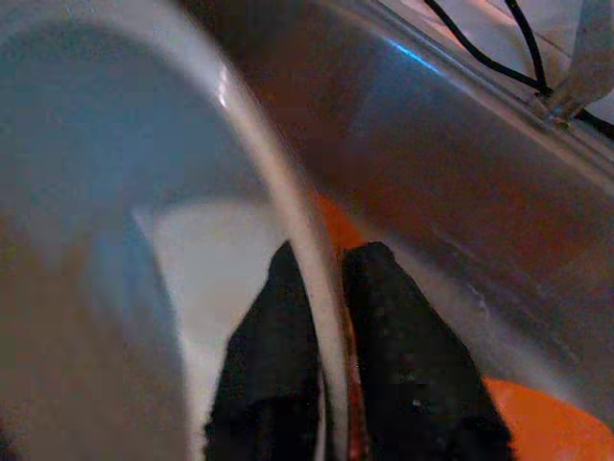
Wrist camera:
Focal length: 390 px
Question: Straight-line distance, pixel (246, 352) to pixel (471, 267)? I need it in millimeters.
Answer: 333 mm

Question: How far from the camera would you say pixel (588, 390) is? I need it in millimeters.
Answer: 324 mm

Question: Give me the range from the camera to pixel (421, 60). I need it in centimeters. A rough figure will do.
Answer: 29 cm

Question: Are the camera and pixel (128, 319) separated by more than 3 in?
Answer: yes

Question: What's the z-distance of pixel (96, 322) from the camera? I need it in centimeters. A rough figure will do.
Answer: 14 cm

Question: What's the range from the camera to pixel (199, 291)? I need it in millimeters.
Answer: 128 mm

